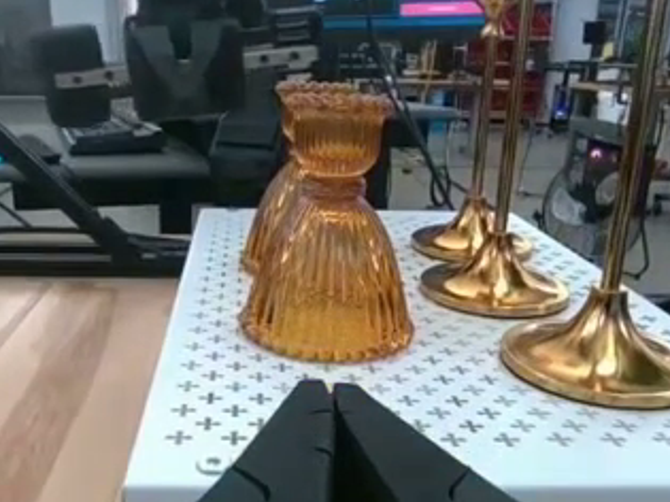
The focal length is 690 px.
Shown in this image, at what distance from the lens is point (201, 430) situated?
196 mm

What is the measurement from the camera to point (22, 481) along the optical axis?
1.245 feet

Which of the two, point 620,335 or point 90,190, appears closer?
point 620,335

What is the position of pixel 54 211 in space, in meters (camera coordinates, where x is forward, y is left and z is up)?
(0.993, 0.418, 0.059)

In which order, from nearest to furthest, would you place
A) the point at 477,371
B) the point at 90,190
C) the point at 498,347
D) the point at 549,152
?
the point at 477,371, the point at 498,347, the point at 90,190, the point at 549,152

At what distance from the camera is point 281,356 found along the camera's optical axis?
249 millimetres

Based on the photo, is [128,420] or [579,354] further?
[128,420]

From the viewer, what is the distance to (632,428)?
21.5 centimetres

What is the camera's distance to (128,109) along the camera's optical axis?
0.46 metres

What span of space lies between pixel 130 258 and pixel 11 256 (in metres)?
0.14

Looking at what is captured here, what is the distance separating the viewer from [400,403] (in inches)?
8.72

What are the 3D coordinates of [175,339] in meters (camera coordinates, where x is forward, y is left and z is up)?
(0.258, 0.061, -0.034)

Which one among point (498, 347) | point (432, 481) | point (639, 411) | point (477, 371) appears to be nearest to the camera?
point (432, 481)

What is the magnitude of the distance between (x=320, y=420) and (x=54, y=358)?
0.51 m

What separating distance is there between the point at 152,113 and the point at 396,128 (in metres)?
0.78

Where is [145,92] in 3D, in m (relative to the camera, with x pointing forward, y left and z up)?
(0.422, 0.117, 0.097)

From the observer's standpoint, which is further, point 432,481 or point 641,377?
point 641,377

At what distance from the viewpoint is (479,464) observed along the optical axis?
7.52 inches

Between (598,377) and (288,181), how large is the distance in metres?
0.13

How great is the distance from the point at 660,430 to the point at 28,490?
325mm

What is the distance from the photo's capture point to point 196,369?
23.4cm

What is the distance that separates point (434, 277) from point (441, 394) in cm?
10.8

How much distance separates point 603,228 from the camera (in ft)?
12.34
